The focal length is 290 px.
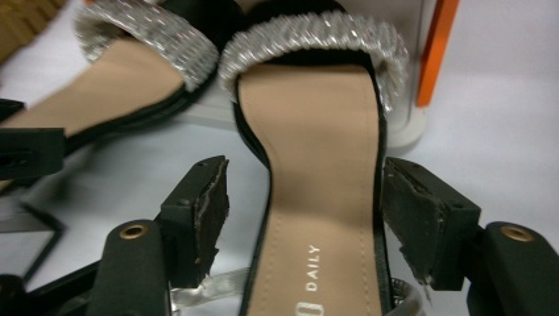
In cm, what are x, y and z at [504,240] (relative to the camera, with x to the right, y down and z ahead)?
(4.8, 1.8, 6.1)

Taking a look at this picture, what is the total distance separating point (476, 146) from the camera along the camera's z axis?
6.30 inches

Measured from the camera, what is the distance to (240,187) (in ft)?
0.57

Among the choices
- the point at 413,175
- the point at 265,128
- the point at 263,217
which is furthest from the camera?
the point at 265,128

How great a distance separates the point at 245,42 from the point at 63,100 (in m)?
0.13

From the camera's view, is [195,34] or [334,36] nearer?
[334,36]

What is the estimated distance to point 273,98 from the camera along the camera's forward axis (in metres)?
0.16

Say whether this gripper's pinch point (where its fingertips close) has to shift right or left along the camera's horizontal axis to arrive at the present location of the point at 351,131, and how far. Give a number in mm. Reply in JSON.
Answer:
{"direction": "right", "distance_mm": 27}

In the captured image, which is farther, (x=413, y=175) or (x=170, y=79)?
(x=170, y=79)

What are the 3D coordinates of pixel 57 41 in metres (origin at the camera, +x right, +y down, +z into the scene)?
(-0.214, -0.112, 0.274)

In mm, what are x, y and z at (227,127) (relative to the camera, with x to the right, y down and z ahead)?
(-34, -20, 190)

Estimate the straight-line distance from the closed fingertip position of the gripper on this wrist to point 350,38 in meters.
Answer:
0.07

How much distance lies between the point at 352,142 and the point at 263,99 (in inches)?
2.29

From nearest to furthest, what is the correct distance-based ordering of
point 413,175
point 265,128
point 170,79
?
point 413,175 → point 265,128 → point 170,79

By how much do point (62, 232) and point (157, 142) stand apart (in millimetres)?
80

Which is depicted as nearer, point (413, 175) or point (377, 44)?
point (413, 175)

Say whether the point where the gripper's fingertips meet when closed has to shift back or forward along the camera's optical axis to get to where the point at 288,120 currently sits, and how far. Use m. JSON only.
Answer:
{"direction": "forward", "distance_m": 0.043}

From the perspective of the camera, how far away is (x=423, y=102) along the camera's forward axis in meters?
0.16

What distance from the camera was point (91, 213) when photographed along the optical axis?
0.599 ft

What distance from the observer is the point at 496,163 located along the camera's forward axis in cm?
15.4

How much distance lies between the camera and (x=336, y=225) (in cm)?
11.0

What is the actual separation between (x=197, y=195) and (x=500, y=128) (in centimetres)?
17.4

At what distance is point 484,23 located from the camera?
0.20 m

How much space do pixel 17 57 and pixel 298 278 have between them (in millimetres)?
338

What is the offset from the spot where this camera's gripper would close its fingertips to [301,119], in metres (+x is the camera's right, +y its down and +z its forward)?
(0.003, -0.027, 0.041)

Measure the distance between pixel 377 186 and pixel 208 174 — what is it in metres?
0.06

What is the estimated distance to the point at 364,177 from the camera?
12.4 centimetres
